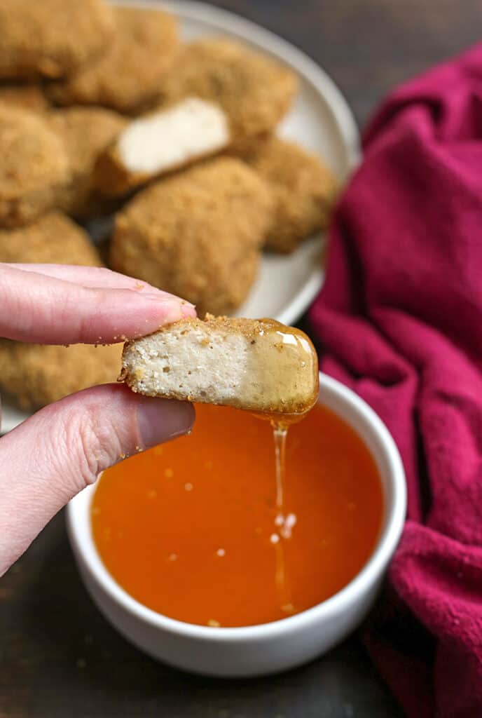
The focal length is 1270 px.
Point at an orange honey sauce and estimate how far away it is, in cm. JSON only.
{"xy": [235, 521], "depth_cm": 37.1}
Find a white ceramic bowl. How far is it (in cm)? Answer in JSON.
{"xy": [267, 635], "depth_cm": 33.6}
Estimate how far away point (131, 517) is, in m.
0.37
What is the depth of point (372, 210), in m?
0.44
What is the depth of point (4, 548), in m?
0.30
